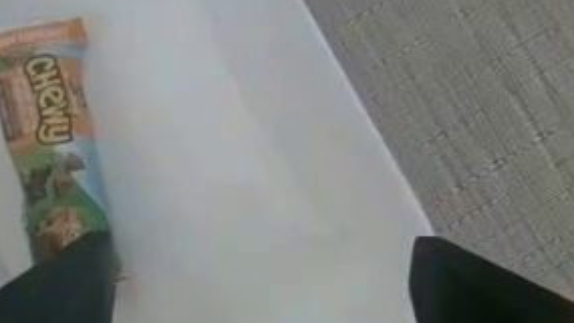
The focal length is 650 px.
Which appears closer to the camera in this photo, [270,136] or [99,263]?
[99,263]

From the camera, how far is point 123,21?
0.249 meters

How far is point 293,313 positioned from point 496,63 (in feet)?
0.402

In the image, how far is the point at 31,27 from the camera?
236mm

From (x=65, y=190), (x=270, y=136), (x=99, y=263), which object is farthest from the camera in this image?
(x=270, y=136)

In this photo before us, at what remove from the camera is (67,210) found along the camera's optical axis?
222 millimetres

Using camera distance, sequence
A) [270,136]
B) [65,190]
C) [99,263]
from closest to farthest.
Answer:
[99,263]
[65,190]
[270,136]

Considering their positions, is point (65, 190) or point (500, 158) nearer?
point (65, 190)

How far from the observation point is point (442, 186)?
10.06 inches

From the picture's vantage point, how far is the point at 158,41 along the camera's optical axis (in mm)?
250

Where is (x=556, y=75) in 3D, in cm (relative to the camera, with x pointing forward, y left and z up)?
(26.2, -10.1, 3.2)

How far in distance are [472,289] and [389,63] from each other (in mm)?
179

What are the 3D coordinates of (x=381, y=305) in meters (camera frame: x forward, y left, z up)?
(0.249, -0.034, -0.053)

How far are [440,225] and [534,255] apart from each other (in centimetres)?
3.6

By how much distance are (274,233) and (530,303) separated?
16.8cm

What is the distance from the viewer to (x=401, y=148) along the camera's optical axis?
0.256 m

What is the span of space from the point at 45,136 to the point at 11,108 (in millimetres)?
17

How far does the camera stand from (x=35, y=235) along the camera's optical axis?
222mm

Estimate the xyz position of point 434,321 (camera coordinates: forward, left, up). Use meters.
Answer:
(0.101, -0.021, -0.024)

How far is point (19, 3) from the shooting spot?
0.809ft

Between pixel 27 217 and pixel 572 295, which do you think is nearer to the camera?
pixel 27 217

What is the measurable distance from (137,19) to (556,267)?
0.602 ft

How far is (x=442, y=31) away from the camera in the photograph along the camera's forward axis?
0.261m
